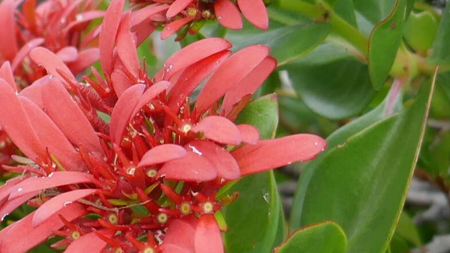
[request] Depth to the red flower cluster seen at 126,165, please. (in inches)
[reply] 10.8 inches
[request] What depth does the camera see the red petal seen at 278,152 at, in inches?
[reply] 10.6 inches
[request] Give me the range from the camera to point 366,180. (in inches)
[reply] 11.8 inches
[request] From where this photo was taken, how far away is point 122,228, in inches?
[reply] 10.8 inches
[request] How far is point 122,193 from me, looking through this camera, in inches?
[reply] 10.8 inches
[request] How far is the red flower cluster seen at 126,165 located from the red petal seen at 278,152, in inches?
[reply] 1.4 inches
